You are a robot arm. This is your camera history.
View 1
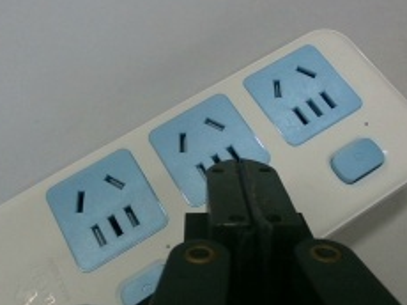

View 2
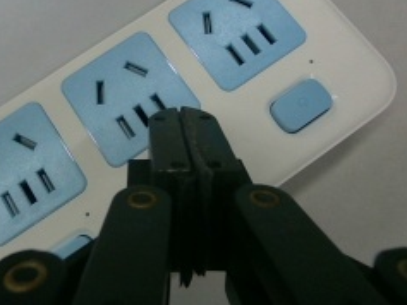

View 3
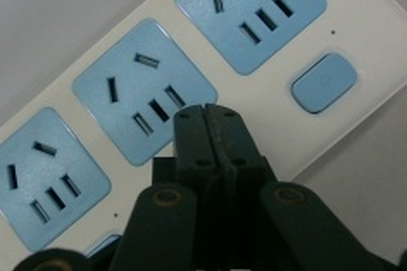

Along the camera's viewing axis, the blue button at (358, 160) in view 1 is 13.6 centimetres out.
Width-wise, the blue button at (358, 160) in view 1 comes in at 1.3 centimetres.
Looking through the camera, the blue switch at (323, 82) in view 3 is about 10.8 centimetres away.
